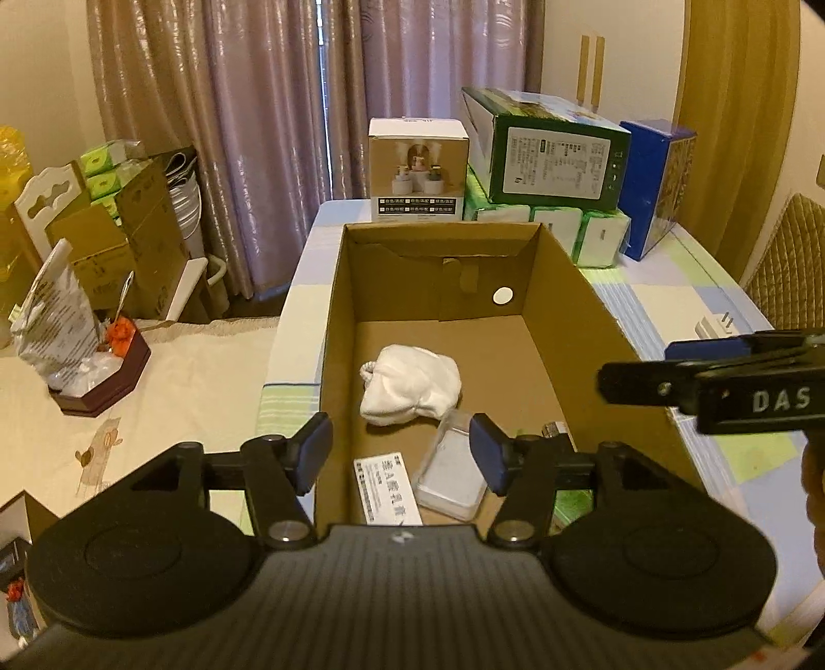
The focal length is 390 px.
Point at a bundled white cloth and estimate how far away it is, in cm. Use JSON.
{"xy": [411, 382], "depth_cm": 33.5}
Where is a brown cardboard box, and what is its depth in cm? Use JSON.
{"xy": [419, 284], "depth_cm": 42.7}
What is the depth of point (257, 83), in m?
1.187
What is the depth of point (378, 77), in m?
1.210
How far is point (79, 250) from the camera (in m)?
0.734
